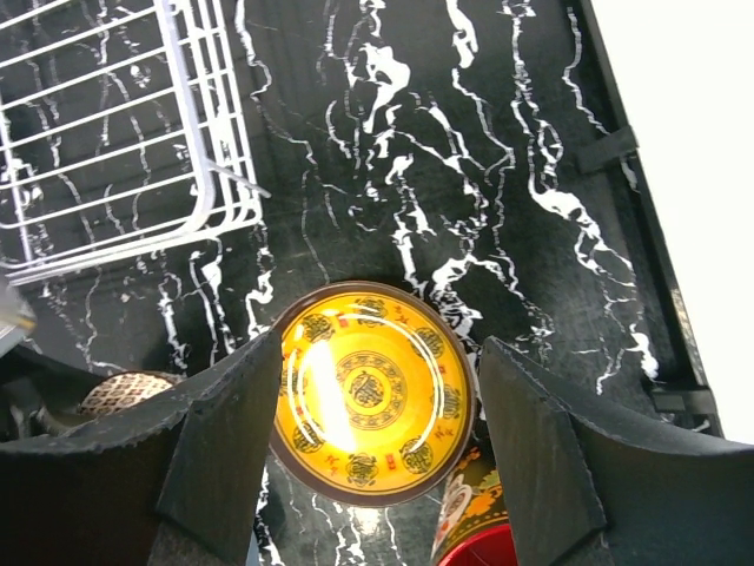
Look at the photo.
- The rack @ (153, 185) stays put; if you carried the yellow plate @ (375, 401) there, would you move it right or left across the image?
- Left
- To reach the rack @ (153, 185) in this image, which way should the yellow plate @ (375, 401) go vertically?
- Up
